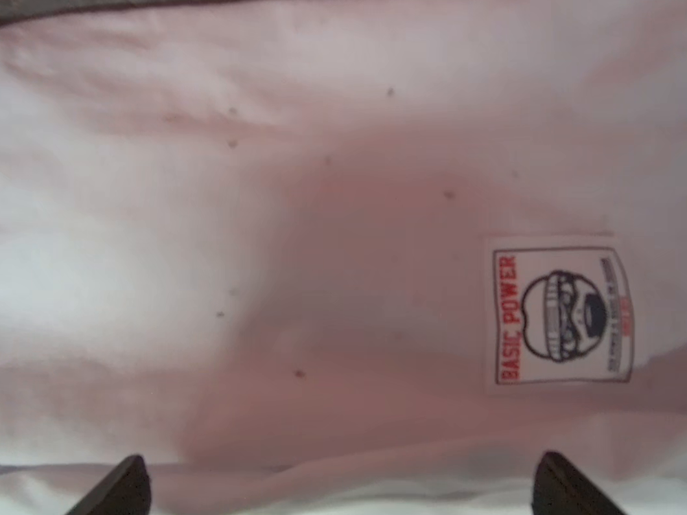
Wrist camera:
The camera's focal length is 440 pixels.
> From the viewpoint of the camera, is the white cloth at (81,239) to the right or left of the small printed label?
left
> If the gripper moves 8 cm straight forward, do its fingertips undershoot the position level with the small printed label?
Nope.
